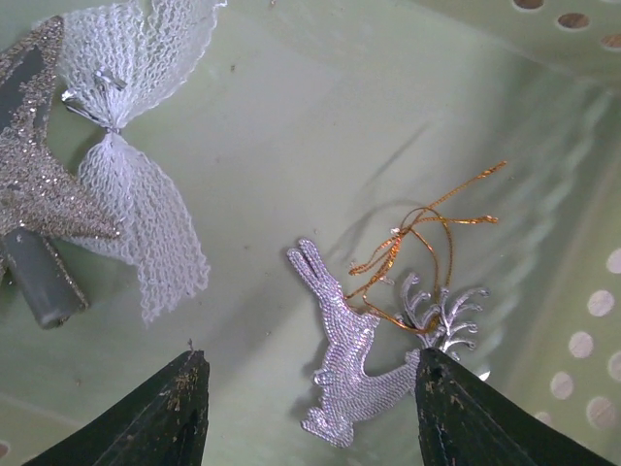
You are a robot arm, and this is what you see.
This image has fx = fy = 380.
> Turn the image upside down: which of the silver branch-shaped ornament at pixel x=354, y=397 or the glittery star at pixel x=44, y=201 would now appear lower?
The glittery star
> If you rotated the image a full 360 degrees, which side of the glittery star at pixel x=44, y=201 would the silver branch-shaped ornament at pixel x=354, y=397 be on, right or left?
Right
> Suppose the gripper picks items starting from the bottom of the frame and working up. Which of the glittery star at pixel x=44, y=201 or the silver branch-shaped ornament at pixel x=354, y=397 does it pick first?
The silver branch-shaped ornament
